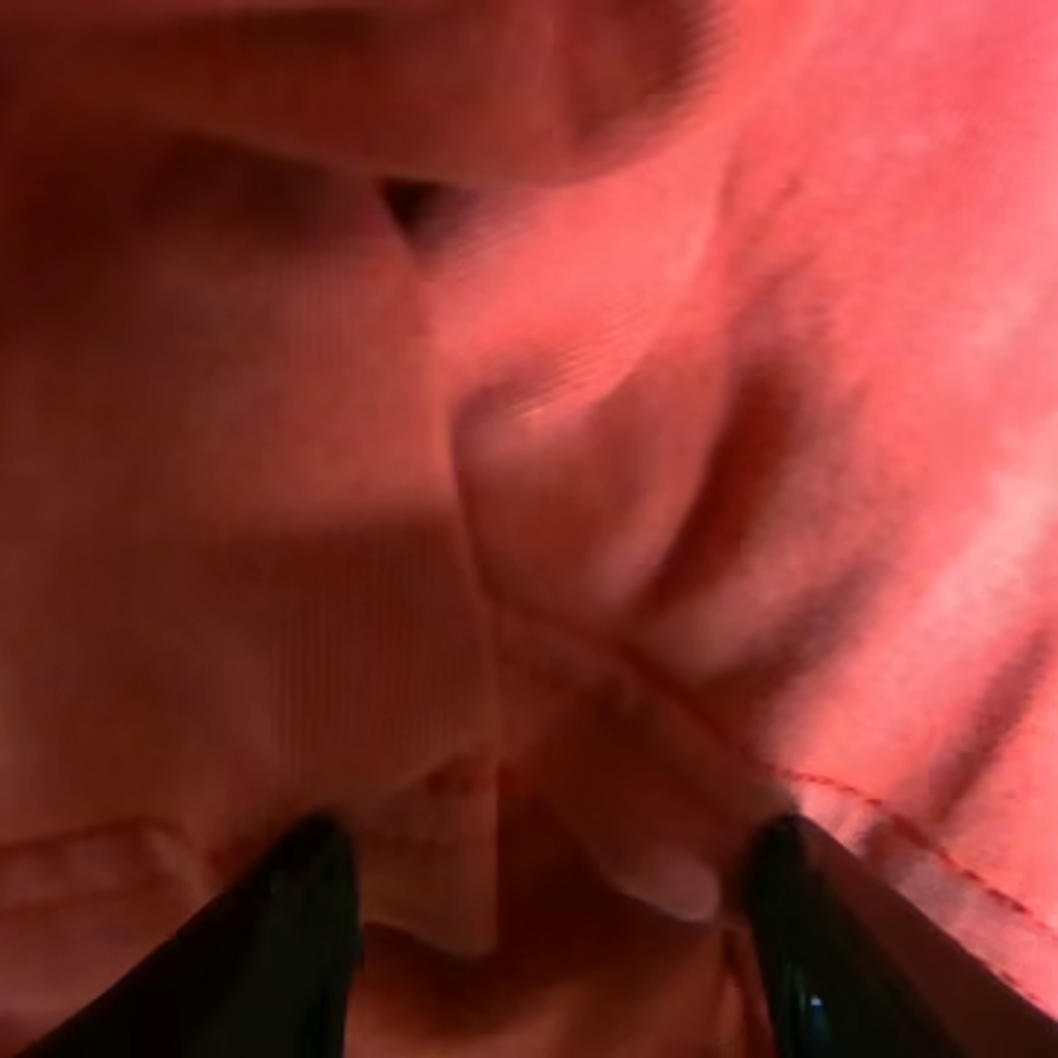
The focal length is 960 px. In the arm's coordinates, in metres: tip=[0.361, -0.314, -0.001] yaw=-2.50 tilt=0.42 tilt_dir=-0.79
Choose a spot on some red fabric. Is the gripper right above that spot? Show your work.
Red fabric: at (204, 504)
Where the gripper would land: (551, 865)
Error right in the image: about -0.033 m
Error up in the image: about 0.036 m
Image right, in the arm's axes = (cos(yaw), sin(yaw)) = (cos(-2.50), sin(-2.50)) = (-0.801, -0.598)
Image up, in the arm's axes = (-sin(yaw), cos(yaw)) = (0.598, -0.801)
Move = error right * image right + error up * image up = -0.033 * (-0.801, -0.598) + 0.036 * (0.598, -0.801) = (0.048, -0.009) m
Target = tip + move = (0.361, -0.314) + (0.048, -0.009) = (0.409, -0.323) m
Length of the move = sqrt(0.048^2 + (-0.009)^2) = 0.049 m
Lined up (within 0.02 m)? 0.049 >= 0.02, so no
